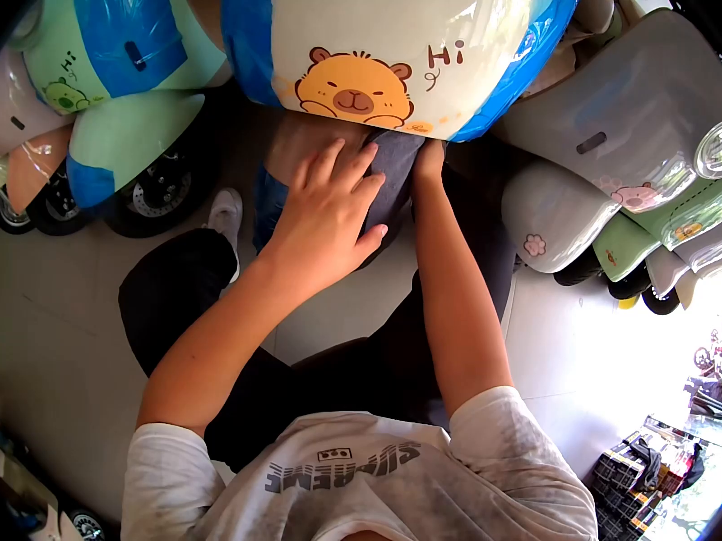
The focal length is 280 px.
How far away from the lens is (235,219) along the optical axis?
0.728 meters

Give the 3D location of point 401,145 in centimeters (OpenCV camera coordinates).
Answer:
(5.1, -16.1, 32.9)

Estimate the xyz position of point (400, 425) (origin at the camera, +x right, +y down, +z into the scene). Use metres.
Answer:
(0.058, 0.227, 0.359)

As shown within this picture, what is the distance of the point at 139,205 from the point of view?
0.530 m

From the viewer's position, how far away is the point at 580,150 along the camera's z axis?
316 mm

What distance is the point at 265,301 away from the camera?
23.1 centimetres

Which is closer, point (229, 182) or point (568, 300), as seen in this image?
point (229, 182)

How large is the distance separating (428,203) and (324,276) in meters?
0.201

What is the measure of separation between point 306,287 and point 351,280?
749 millimetres

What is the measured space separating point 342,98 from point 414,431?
420mm

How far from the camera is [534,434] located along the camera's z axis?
196mm

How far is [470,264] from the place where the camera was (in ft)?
1.097

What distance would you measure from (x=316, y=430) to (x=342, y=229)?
0.932 ft

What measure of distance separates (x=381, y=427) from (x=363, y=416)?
0.036m

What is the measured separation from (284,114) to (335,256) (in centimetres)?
23.9

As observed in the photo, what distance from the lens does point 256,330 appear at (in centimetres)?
23.6

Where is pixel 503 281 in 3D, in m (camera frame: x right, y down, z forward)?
(0.232, 0.017, 0.410)

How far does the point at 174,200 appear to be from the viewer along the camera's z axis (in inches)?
24.33

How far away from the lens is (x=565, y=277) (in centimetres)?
80.1
